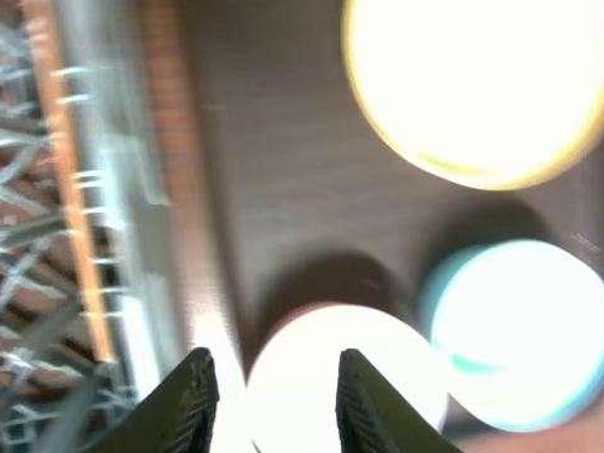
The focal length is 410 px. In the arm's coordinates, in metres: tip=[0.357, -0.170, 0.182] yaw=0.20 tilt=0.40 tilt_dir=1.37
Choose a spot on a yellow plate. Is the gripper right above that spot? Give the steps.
Yellow plate: pixel (488, 77)
Where the gripper would land: (223, 252)
Error right in the picture ≈ 0.182 m
Error up in the picture ≈ 0.121 m
Picture right, in the arm's axes = (cos(yaw), sin(yaw)) = (cos(0.20), sin(0.20)) = (0.980, 0.199)
Picture up, in the arm's axes = (-sin(yaw), cos(yaw)) = (-0.199, 0.980)
Move = error right · picture right + error up · picture up = 0.182 · (0.980, 0.199) + 0.121 · (-0.199, 0.980) = (0.154, 0.155) m
Target = tip + move = (0.357, -0.170) + (0.154, 0.155) = (0.511, -0.015) m
Length of the move = √(0.154² + 0.155²) = 0.218 m
Lined up (within 0.02 m)? 0.218 ≥ 0.02, so no
